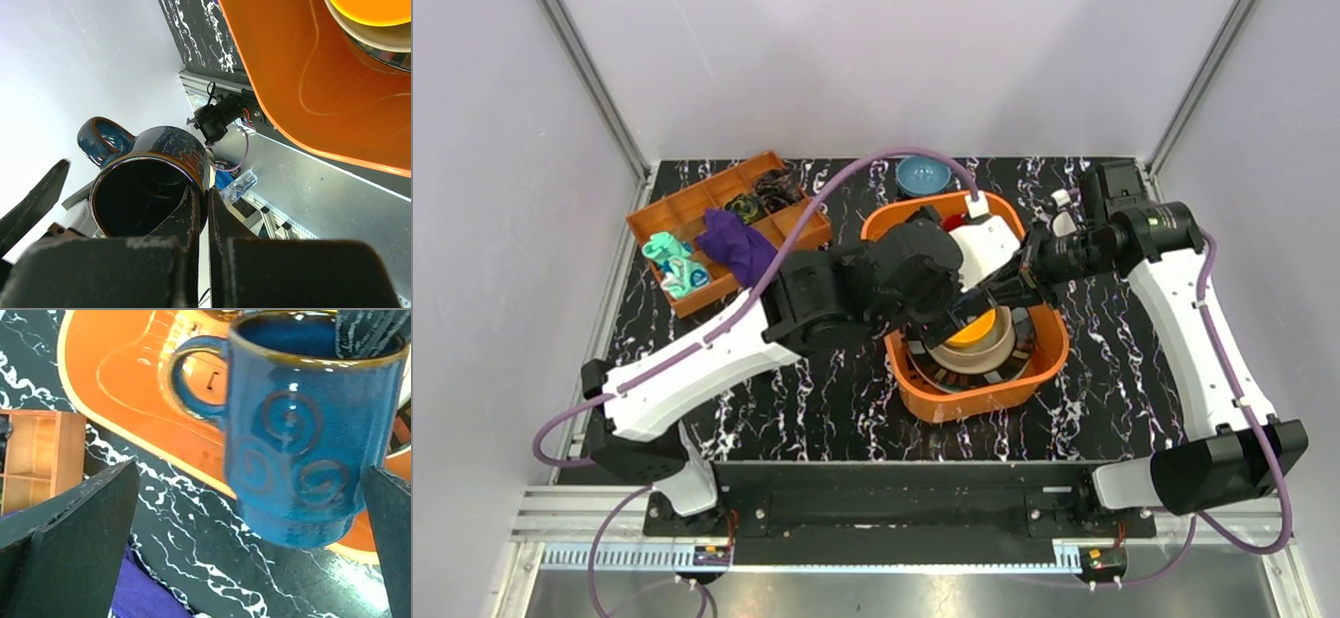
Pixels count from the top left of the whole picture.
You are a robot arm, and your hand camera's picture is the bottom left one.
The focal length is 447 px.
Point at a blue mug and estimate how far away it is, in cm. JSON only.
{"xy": [305, 443], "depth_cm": 14.1}
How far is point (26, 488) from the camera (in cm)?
62.4
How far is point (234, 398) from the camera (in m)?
0.15
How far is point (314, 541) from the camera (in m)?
0.16
